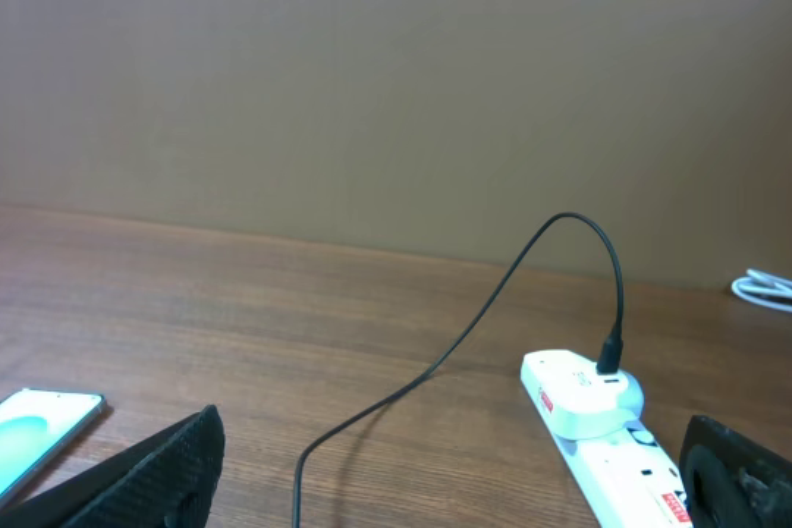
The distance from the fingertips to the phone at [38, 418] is 37 centimeters.
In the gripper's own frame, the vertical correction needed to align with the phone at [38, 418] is 16 centimeters down.
